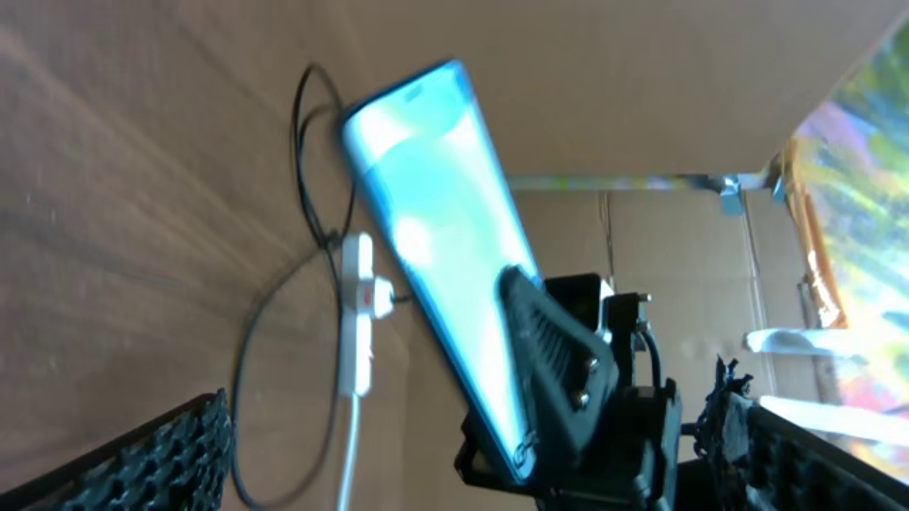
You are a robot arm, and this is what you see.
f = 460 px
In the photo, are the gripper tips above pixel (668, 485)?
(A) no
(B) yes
(B) yes
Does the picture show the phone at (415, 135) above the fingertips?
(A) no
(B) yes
(B) yes
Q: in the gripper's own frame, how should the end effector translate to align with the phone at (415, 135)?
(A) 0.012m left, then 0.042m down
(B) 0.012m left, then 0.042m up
(B) 0.012m left, then 0.042m up
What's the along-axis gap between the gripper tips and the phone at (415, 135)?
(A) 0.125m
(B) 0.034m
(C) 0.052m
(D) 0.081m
(D) 0.081m
